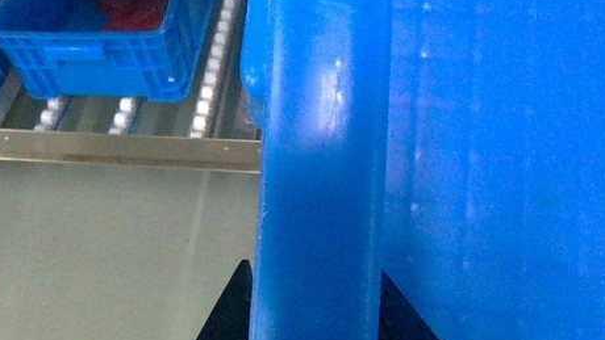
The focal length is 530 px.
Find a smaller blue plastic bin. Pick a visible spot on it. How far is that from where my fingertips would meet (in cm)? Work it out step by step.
Where the fingertips would meet: at (300, 282), depth ≈ 10.0 cm
Smaller blue plastic bin: at (65, 54), depth ≈ 87.3 cm
Forward = object depth − fingertip depth = 87.3 − 10.0 = 77.3 cm
Right of the fingertips ≈ -32.0 cm
Down from the fingertips ≈ -20.2 cm
Straight-line distance = √(forward² + right² + down²) = √(77.3² + (-32.0)² + (-20.2)²) = 86.1 cm
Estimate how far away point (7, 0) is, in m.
0.91
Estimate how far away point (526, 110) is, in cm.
21.9
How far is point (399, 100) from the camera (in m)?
0.23
